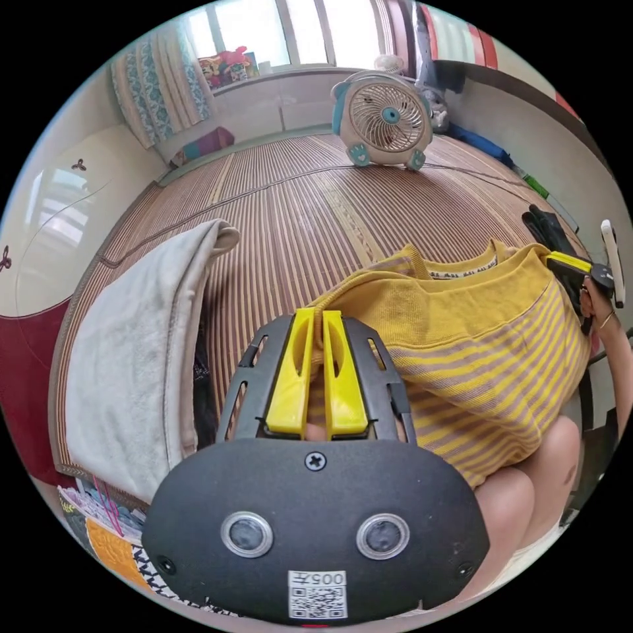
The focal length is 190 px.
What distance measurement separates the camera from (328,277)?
0.863 ft

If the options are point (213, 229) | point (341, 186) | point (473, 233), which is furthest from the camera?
point (341, 186)

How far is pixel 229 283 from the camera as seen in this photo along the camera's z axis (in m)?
0.289

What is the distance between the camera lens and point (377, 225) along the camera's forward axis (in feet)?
0.999

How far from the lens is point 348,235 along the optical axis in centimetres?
29.6

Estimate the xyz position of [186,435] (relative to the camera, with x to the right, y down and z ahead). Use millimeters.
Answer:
(-141, 121, 144)

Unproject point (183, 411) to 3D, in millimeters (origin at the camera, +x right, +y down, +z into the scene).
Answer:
(-144, 96, 152)

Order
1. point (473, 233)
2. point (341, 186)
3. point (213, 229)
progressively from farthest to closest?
1. point (341, 186)
2. point (473, 233)
3. point (213, 229)

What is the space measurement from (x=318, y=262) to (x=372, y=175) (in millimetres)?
365

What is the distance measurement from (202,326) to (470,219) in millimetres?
581

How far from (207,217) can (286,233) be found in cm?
29.5

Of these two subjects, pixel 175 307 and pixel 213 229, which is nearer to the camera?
pixel 175 307

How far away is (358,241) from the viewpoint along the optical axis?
0.948 feet

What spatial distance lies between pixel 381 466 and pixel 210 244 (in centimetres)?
29.0

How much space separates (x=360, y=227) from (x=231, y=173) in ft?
2.160

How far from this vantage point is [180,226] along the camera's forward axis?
0.428 meters

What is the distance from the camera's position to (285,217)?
0.340 m

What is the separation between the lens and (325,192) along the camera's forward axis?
1.217 ft

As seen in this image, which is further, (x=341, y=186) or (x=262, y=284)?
(x=341, y=186)

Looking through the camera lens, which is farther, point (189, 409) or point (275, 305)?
point (275, 305)

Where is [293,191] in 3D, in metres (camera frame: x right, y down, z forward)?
(-0.064, -0.317, 0.391)

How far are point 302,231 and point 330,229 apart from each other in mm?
50

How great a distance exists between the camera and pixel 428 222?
12.05 inches
